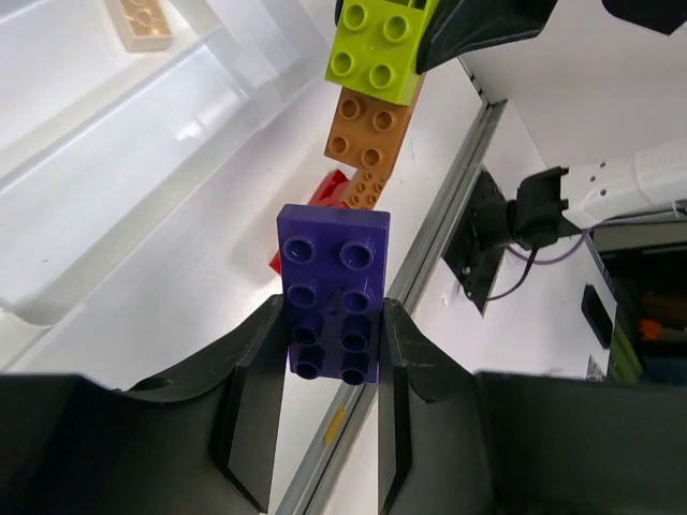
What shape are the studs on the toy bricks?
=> Round, like short cylinders
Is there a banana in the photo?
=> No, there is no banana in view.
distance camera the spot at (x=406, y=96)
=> About 16.1 centimetres
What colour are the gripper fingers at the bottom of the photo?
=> Black
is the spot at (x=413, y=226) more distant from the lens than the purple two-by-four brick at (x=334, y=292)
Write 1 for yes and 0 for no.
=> 1
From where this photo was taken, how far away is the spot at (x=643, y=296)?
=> About 400.0 centimetres
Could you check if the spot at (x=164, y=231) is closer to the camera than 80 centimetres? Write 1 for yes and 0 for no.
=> 1
